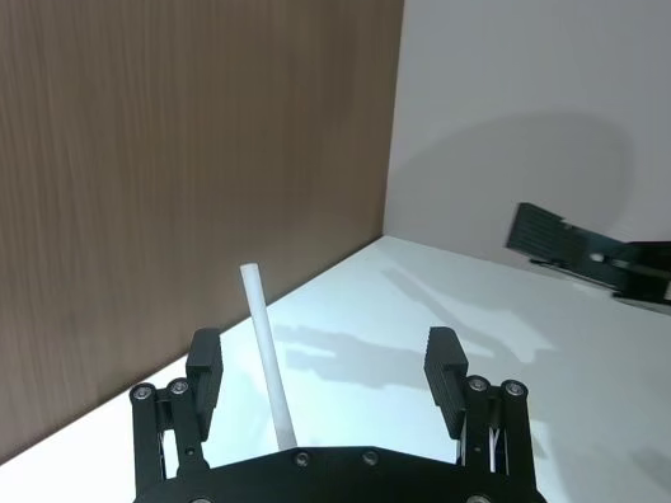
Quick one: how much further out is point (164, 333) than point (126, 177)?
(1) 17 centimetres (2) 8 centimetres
2

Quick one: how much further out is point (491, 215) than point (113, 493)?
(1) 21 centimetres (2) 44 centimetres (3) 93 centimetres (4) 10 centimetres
2

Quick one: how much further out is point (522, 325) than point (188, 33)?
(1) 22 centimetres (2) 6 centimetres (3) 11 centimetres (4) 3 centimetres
1

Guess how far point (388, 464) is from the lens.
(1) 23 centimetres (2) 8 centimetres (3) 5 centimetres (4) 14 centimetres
4

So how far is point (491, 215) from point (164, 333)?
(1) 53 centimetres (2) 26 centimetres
1

